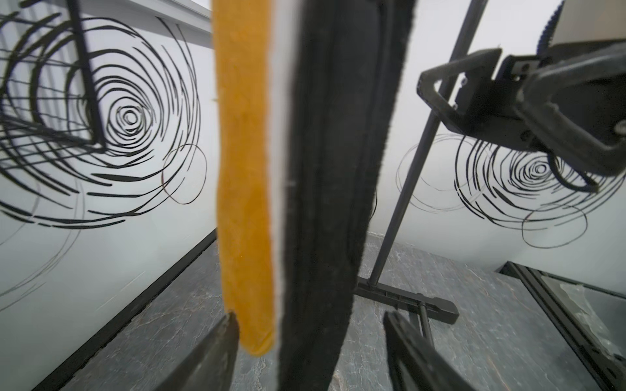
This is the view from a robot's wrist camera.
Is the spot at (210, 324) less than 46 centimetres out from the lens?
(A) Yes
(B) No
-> (A) Yes
